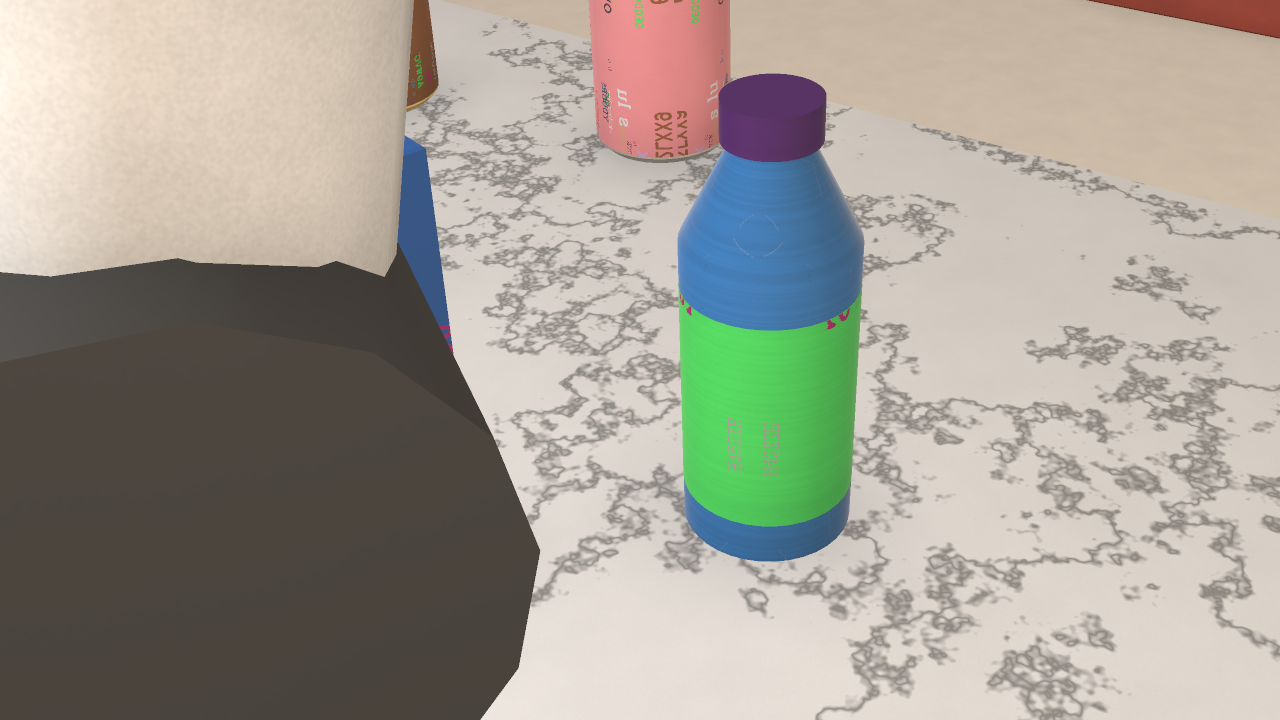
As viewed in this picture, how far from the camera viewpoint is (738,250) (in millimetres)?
411

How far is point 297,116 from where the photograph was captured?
179 mm

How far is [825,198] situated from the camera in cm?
41.2

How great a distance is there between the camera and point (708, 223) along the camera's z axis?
0.417 meters

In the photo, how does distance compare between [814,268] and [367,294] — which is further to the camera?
[814,268]

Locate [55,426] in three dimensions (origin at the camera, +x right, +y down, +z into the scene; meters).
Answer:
(-0.067, 0.008, 0.168)

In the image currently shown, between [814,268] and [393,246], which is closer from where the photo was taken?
[393,246]

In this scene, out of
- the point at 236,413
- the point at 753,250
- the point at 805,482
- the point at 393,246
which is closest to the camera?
the point at 236,413

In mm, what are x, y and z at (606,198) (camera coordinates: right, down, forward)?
(-15, -74, 674)

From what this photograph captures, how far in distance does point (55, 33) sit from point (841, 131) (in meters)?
0.589

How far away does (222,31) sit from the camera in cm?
16.7

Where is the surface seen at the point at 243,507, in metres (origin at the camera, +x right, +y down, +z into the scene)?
(-0.050, 0.018, 0.183)

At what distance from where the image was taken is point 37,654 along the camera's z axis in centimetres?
18.3

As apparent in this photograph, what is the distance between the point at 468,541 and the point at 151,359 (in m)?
0.052

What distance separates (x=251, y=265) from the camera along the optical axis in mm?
185

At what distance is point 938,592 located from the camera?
0.455 metres

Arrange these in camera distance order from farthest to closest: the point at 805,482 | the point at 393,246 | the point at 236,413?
the point at 805,482
the point at 393,246
the point at 236,413

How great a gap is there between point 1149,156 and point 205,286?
2403mm

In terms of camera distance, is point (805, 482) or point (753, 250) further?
point (805, 482)

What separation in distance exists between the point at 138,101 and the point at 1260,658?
371 mm

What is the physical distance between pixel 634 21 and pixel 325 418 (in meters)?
0.506

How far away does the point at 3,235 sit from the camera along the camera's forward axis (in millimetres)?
175
